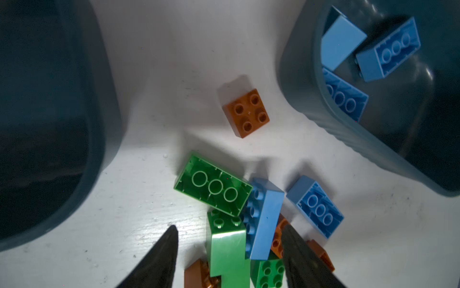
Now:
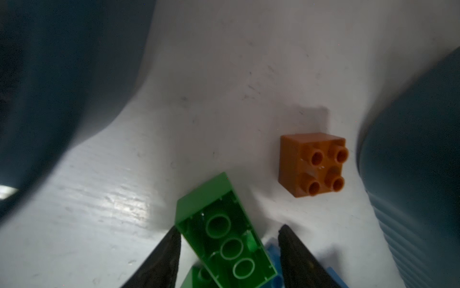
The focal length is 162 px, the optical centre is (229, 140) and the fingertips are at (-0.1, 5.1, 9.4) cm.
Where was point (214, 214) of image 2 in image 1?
[193, 173]
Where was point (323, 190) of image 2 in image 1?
[258, 125]
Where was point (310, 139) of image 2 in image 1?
[234, 99]
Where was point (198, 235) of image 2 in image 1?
[192, 189]
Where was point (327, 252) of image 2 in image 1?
[299, 166]
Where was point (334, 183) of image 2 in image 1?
[259, 118]
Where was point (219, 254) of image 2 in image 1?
[211, 193]
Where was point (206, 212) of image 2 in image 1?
[190, 174]
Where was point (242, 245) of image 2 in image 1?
[221, 182]
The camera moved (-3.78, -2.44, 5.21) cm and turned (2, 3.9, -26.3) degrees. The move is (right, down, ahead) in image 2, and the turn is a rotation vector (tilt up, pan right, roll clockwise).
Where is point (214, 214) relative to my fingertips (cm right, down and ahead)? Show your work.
Same point in image 1: (193, 173)
Lens distortion: small
With the camera's turn undone = (193, 173) rotated by (-2, -3.9, 26.3) degrees = (169, 157)
Shift in y = 157 - 214 = -57 px
Pixels from centre = 157 - 140 = 17 px
Depth = (focal length * move down - pixels from centre * move ahead) / shift = (162 * (-2.44) - 17 * 5.21) / (-57) = (-395.28 - 88.57) / (-57) = -483.85 / (-57) = 8.5 cm
Right of the camera: about -0.8 cm
Down from the camera: about 3.6 cm
Offset = (right, down, depth) - fingertips = (-0.8, 3.6, 8.5) - (-0.1, 5.1, 9.4) = (-0.7, -1.5, -0.9) cm
Is that point where the fingertips would close? maybe
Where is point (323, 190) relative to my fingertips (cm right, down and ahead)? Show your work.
Same point in image 1: (258, 125)
Lens distortion: small
With the camera's turn undone = (258, 125) rotated by (-2, -3.9, 26.3) degrees = (249, 142)
Shift in x = 249 - 323 = -74 px
Pixels from centre = 249 - 229 = 20 px
Depth = (focal length * move right - pixels from centre * move ahead) / shift = (162 * (-3.78) - 20 * 5.21) / (-74) = (-612.36 - 104.2) / (-74) = -716.56 / (-74) = 9.7 cm
Right of the camera: about 5.7 cm
Down from the camera: about 2.8 cm
Offset = (right, down, depth) - fingertips = (5.7, 2.8, 9.7) - (-0.1, 5.1, 9.4) = (5.8, -2.3, 0.3) cm
Is that point where the fingertips would close? no
